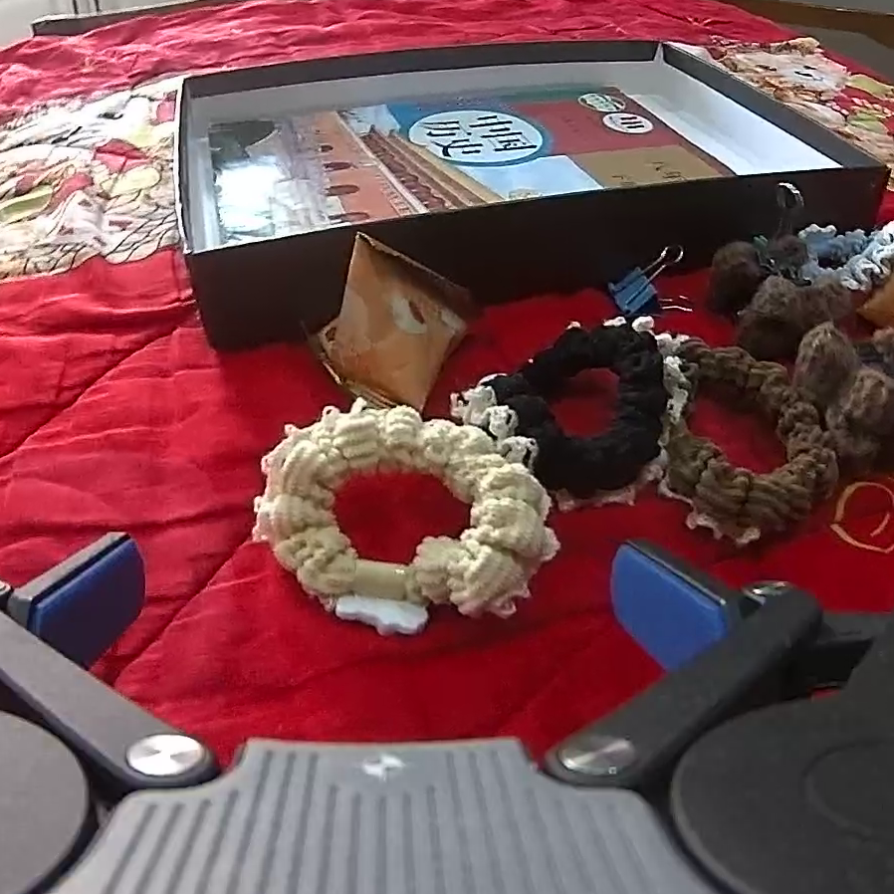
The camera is 0.159 m above the table.
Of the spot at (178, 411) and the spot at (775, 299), the spot at (178, 411) is lower.
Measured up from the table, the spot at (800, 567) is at 0.000 m.
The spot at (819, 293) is 0.026 m above the table.
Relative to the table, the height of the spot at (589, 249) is 0.017 m.
